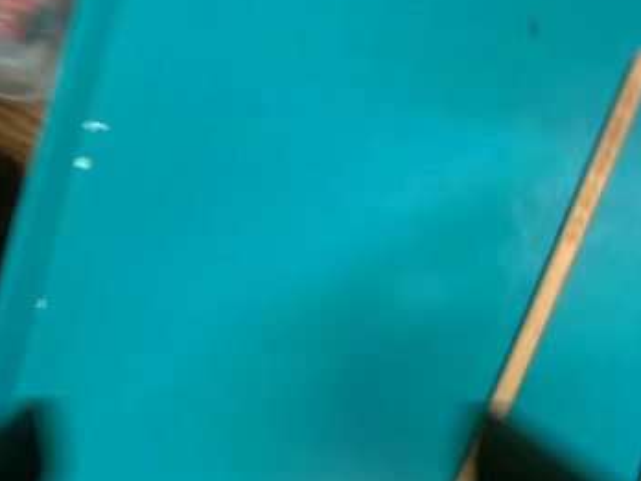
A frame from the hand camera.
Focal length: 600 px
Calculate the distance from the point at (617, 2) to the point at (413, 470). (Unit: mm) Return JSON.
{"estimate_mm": 196}
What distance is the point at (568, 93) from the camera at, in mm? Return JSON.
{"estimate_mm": 236}
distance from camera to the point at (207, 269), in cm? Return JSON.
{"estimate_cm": 26.9}
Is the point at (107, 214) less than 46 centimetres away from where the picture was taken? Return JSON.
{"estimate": true}
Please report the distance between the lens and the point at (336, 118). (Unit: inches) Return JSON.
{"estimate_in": 10.2}
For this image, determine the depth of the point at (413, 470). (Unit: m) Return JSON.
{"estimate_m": 0.243}
